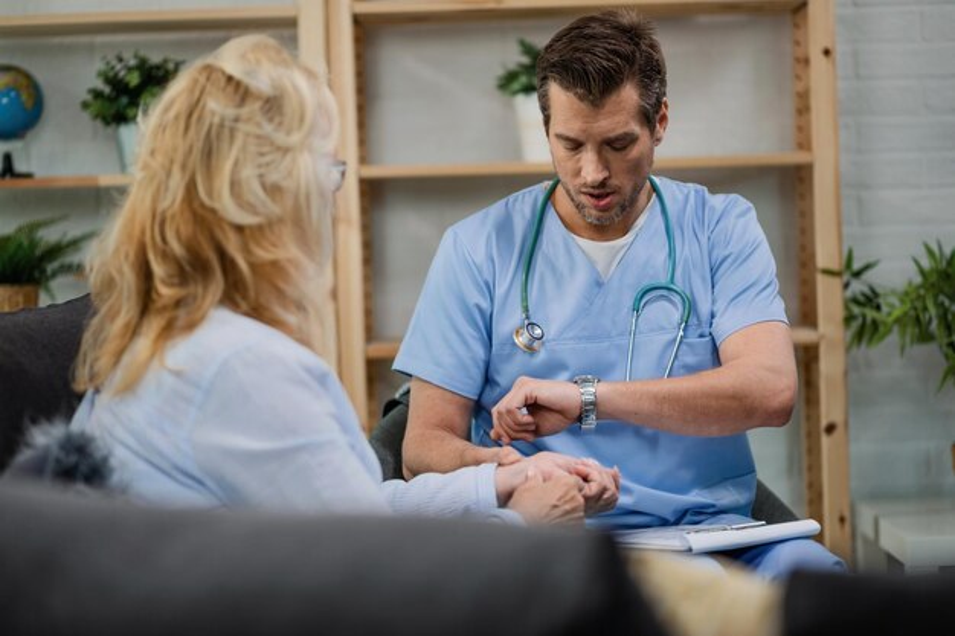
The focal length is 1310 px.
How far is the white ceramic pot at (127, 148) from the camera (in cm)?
320.9
